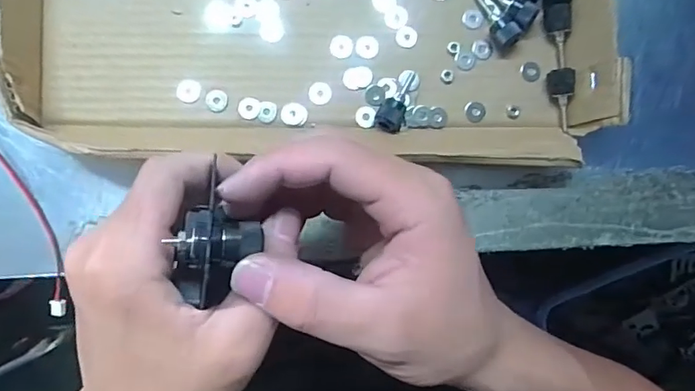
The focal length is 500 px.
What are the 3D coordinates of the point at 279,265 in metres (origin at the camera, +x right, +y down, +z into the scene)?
(-0.024, 0.025, 0.181)

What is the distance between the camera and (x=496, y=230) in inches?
11.70

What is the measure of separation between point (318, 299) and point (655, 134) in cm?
24.7

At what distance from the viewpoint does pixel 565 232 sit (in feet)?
0.993

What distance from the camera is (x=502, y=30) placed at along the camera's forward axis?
284mm

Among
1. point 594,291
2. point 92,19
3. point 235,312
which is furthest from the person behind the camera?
point 594,291

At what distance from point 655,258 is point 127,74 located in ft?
2.789

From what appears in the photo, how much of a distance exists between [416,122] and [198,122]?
0.125m

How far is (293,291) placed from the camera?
0.178 m

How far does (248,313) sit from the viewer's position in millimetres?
192

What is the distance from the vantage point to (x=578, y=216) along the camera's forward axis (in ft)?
0.991

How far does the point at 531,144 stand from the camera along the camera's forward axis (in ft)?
0.924

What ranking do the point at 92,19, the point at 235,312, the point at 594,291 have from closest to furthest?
the point at 235,312
the point at 92,19
the point at 594,291

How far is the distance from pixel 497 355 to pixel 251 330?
0.341 ft

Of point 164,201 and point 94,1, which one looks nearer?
point 164,201

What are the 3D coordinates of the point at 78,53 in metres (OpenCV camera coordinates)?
(-0.151, -0.080, 0.283)

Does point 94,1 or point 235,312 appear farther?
point 94,1

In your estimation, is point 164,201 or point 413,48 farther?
point 413,48

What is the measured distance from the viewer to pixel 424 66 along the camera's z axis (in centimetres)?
29.4

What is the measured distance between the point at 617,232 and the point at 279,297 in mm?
224

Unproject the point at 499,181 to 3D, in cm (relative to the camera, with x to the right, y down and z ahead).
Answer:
(9.0, -0.9, 29.8)

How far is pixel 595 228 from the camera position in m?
0.302

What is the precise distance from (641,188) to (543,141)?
74mm
